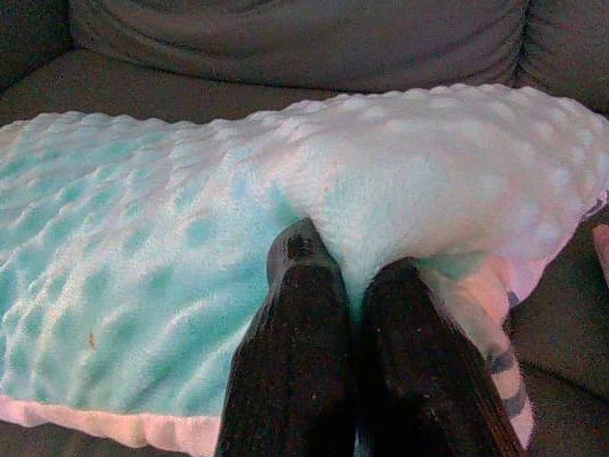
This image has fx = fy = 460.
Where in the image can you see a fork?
I don't see the fork anywhere in the frame.

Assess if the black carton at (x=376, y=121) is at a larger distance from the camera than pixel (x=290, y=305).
I don't see a black carton.

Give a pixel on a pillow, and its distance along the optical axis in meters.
(x=165, y=228), 0.13 m

